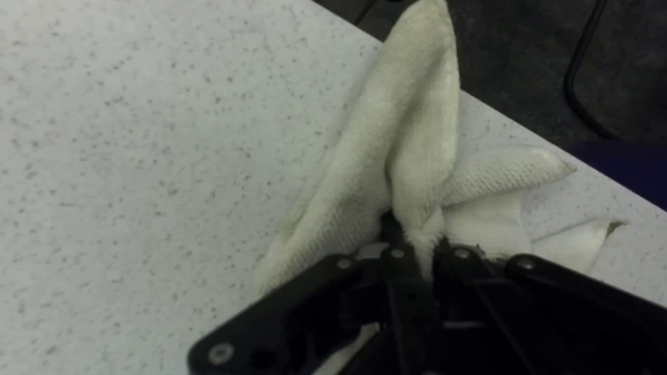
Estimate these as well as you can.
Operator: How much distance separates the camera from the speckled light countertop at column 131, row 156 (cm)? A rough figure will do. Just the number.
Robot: 15
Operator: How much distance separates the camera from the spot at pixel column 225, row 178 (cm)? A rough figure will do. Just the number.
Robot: 16
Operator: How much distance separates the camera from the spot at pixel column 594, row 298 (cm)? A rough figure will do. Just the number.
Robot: 10
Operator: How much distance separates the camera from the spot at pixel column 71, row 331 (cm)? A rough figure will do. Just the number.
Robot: 15
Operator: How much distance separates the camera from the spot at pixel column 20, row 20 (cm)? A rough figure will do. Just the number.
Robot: 13
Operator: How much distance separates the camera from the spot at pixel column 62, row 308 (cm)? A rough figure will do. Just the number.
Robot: 15
